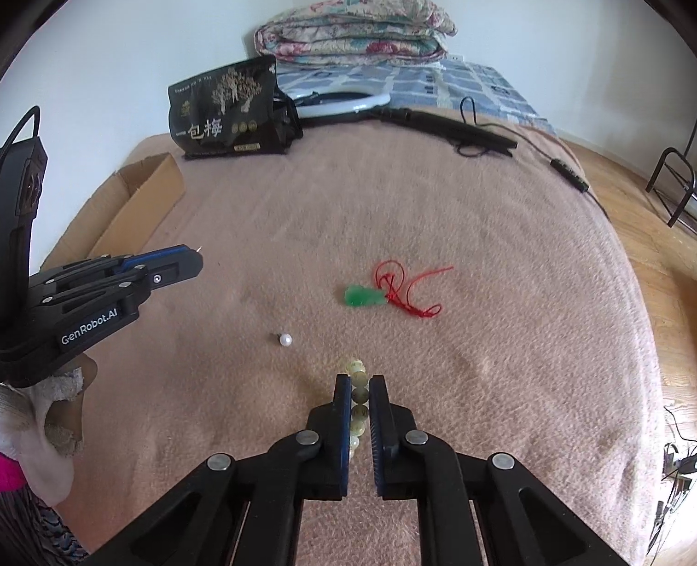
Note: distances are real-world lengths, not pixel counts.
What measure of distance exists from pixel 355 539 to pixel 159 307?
0.813ft

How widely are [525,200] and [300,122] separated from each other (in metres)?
0.350

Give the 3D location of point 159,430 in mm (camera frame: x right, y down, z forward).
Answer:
(-144, 106, 156)

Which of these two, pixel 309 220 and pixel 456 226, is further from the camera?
pixel 309 220

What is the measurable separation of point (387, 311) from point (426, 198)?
0.142 m

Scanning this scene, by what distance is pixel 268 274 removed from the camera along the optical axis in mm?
230

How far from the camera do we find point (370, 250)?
23.7 centimetres

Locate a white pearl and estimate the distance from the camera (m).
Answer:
(284, 340), 0.190 m

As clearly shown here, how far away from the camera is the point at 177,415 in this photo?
0.536 feet

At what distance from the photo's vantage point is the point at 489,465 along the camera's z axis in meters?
0.055

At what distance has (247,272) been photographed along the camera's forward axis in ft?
0.771

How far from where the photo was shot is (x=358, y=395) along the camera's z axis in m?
0.113

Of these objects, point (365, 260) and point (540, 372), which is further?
point (365, 260)

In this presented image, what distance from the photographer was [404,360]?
17.7cm

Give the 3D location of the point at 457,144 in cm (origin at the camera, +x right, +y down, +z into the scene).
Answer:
(15.5, -20.3, 35.4)

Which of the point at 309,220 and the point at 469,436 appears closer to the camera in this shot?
the point at 469,436

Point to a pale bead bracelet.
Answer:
[358,393]

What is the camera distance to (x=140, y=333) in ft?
0.684

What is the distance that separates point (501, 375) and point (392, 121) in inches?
15.84
